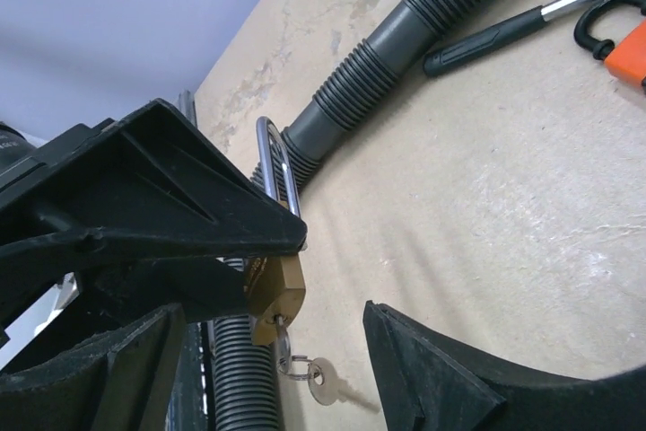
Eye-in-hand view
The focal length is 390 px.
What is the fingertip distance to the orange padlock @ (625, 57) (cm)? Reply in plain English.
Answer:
The orange padlock @ (625, 57) sits 21.0 cm from the gripper's fingertips.
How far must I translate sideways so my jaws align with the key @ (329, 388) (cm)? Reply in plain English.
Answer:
The horizontal offset in the image from the tool tip to the key @ (329, 388) is 3.9 cm right.
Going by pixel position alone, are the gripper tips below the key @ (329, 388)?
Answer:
No.
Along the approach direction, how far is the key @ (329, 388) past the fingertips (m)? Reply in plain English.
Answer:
The key @ (329, 388) lies ahead of the gripper tips, along the gripper axis, by 0.040 m.
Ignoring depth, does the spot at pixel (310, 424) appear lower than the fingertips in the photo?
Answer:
Yes.
